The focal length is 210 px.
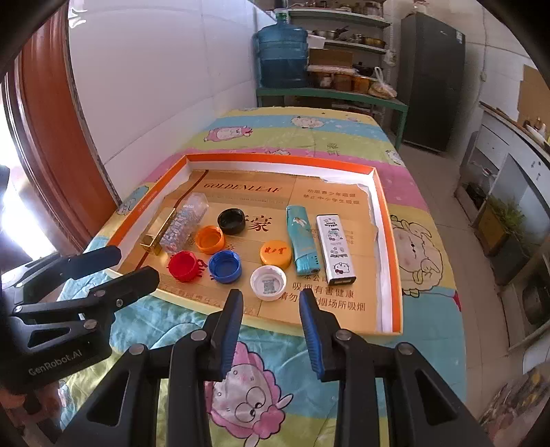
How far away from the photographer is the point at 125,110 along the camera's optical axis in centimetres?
25.7

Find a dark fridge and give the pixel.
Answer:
(435, 79)

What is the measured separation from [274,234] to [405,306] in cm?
15.3

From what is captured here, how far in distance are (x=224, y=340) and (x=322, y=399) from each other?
10.6cm

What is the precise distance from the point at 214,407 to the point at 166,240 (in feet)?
0.550

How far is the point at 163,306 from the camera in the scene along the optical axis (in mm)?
175

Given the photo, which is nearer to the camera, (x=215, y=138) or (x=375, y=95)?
(x=215, y=138)

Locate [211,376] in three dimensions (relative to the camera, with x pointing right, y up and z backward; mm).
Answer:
(-23, -51, -65)

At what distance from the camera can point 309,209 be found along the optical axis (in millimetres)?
249

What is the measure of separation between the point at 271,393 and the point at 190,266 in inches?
5.51

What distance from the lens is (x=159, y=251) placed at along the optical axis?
220mm

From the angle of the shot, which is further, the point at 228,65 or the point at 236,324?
the point at 228,65

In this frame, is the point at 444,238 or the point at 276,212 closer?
the point at 276,212

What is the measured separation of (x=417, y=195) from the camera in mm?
274

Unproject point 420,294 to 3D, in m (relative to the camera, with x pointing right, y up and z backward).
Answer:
(0.148, -0.055, -0.170)

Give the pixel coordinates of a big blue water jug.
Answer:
(283, 52)

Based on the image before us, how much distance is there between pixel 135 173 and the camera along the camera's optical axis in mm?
332

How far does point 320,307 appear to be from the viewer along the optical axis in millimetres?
172

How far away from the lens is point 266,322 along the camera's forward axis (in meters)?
0.143
